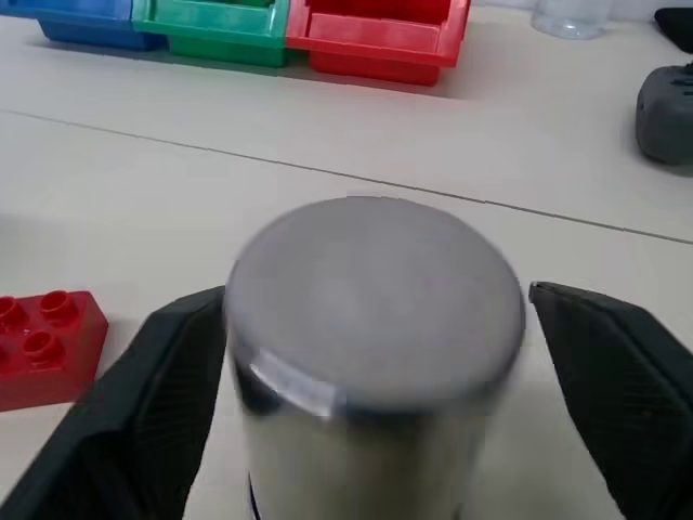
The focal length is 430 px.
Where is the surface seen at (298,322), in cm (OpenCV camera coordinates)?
(-0.7, 1.0, 6.6)

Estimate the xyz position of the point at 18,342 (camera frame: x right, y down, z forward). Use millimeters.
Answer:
(-98, 25, 129)

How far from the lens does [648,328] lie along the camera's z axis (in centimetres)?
7.0

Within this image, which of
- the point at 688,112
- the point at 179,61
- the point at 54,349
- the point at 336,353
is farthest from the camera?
the point at 179,61

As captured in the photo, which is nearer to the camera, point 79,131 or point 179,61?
point 79,131

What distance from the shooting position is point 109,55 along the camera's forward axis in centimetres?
34.9

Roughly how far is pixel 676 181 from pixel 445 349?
0.26m

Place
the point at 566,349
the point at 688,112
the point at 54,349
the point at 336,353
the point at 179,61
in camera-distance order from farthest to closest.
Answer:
1. the point at 179,61
2. the point at 688,112
3. the point at 54,349
4. the point at 566,349
5. the point at 336,353

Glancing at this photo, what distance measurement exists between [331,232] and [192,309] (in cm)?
2.8

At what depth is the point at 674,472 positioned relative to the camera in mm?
60

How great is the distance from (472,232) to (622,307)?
2.9 centimetres

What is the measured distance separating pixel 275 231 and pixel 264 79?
28.5 cm

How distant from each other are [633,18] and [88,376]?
587 millimetres

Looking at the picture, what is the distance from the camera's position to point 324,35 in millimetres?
294

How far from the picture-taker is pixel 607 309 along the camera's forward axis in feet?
0.25

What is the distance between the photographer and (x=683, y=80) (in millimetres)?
245

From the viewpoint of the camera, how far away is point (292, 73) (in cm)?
33.4

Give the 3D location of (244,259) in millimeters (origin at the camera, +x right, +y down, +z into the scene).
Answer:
(-17, 0, 76)

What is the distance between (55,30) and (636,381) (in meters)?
0.46

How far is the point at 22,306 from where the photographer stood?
137 mm

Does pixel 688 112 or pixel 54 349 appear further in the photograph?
pixel 688 112

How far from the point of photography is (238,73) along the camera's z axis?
0.33 m

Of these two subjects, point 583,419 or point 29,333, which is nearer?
point 583,419
